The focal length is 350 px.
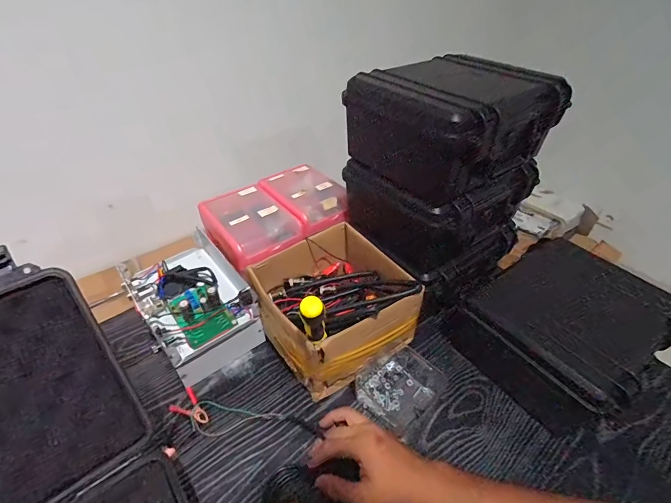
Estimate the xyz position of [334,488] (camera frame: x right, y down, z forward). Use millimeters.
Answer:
(-1, 275, 409)

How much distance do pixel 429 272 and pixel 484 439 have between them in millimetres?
252

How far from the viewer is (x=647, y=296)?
1.781 feet

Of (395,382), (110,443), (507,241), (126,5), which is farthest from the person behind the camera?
(126,5)

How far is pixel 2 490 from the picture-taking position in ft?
1.117

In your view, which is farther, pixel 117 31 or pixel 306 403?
pixel 117 31

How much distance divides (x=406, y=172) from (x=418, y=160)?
0.029 metres

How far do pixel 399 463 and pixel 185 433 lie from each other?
292 mm

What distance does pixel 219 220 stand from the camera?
0.615 meters

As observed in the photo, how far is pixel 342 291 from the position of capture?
1.944 feet

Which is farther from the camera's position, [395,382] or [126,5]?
[126,5]

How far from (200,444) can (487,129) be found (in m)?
0.553

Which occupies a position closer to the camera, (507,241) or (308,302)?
(308,302)

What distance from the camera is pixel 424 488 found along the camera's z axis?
40.3cm

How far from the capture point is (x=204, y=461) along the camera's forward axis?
465 mm

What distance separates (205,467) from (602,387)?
59.3cm

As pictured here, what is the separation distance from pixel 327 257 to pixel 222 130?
0.421 meters

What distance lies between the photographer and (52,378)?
374 mm

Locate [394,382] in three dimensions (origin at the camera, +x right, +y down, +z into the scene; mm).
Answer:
(93, 205, 553)

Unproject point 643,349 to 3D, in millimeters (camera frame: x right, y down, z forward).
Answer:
(483, 153, 552)

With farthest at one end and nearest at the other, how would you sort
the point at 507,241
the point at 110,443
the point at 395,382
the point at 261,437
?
1. the point at 507,241
2. the point at 395,382
3. the point at 261,437
4. the point at 110,443

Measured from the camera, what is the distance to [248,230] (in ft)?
2.004

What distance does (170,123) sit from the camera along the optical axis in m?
0.810
